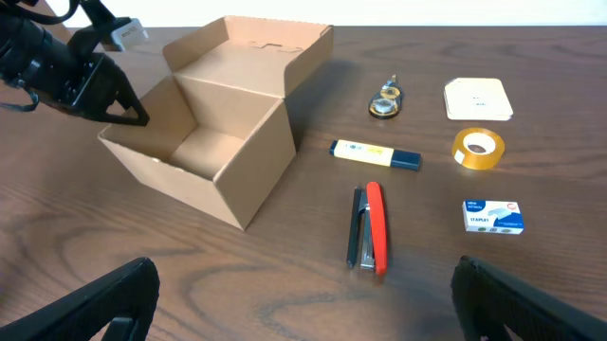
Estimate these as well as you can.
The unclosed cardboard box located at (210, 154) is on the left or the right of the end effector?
left
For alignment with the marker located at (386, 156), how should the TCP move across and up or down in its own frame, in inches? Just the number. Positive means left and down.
(-4.2, 3.0)
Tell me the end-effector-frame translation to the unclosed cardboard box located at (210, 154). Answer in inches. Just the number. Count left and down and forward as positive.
(5.5, 4.0, 14.0)
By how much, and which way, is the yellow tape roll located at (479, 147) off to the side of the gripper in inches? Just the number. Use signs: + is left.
-8.5
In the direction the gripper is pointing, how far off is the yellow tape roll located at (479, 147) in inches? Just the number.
11.1
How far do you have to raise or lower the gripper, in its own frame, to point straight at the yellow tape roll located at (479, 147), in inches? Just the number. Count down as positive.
2.4
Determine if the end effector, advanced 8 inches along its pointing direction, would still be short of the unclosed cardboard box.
Yes.
